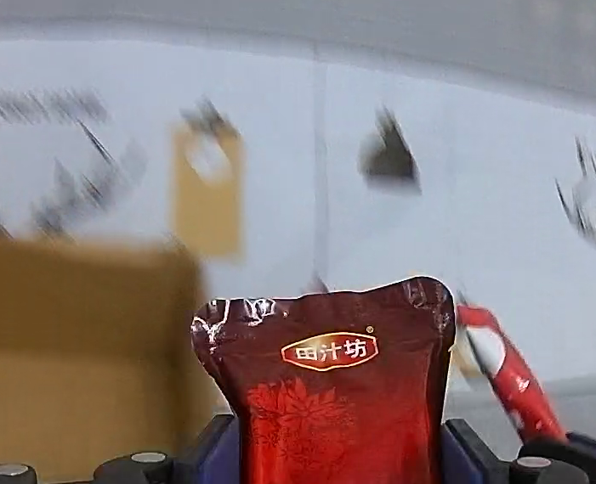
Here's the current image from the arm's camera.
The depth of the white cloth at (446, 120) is 60 cm.
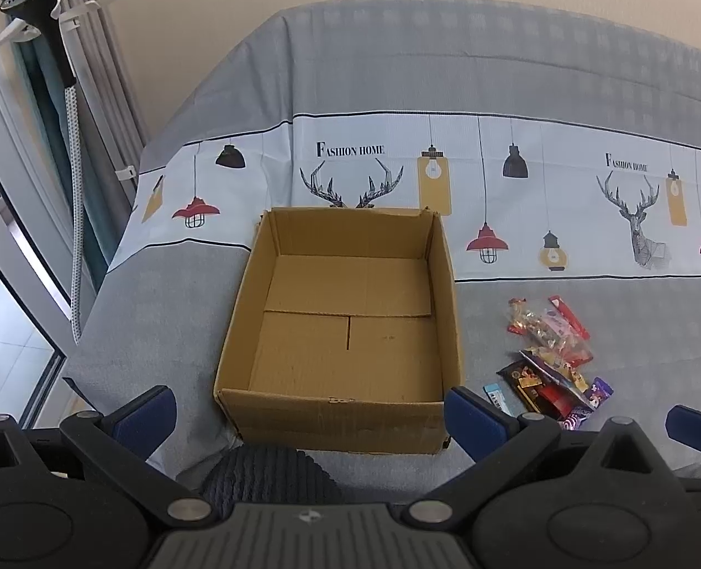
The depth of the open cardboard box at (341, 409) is 44 cm.
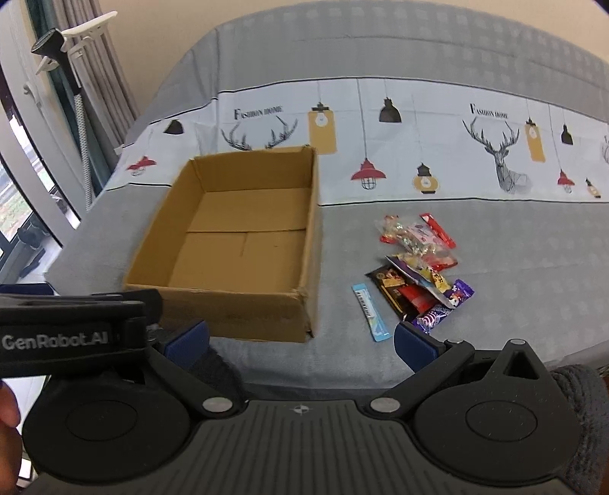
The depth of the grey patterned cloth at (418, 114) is 59 cm.
